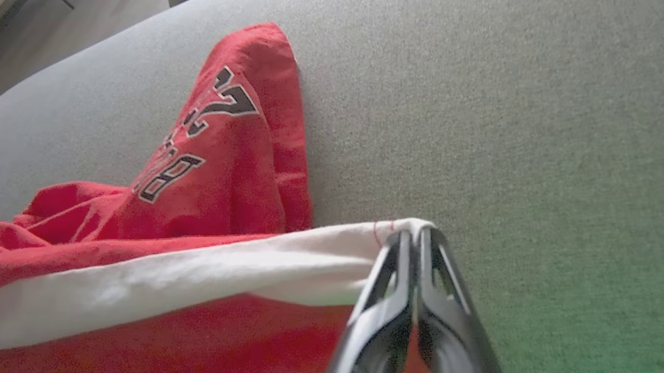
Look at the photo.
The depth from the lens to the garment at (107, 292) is 14.3 cm.
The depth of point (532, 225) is 15.2 cm.
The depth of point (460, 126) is 18.9 cm.
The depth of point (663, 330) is 11.8 cm.
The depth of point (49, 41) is 200.2 cm.
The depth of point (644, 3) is 17.2 cm.
